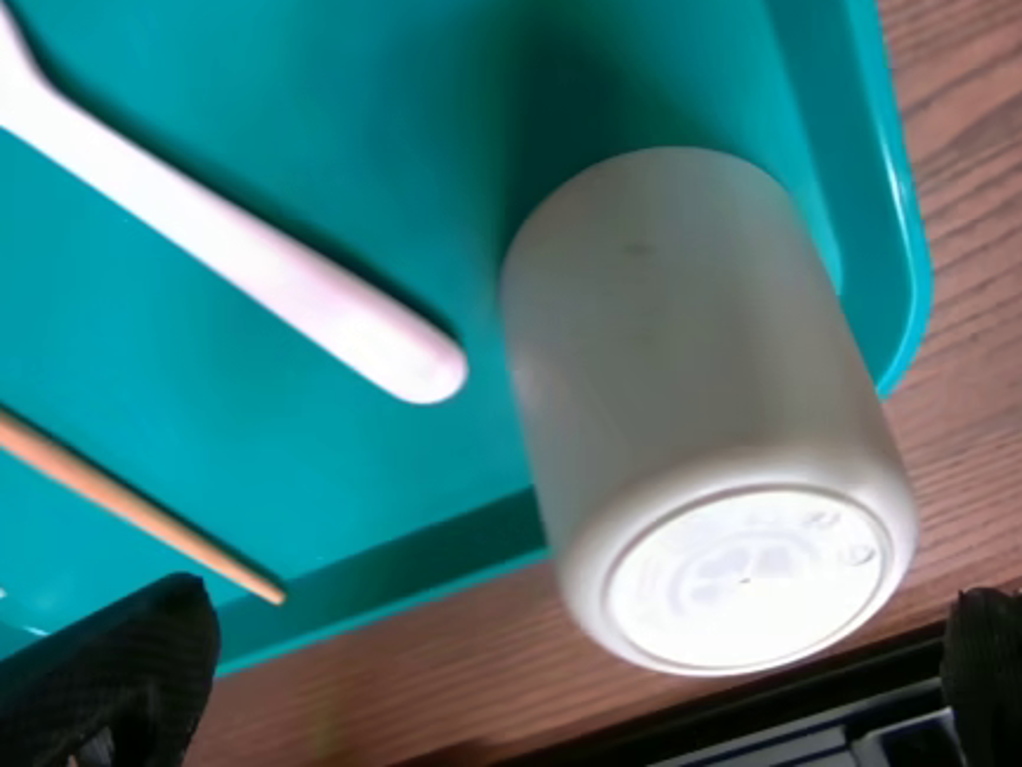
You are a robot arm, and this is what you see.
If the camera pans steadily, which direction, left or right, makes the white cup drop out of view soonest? Left
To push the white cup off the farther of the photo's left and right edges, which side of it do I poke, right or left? Right
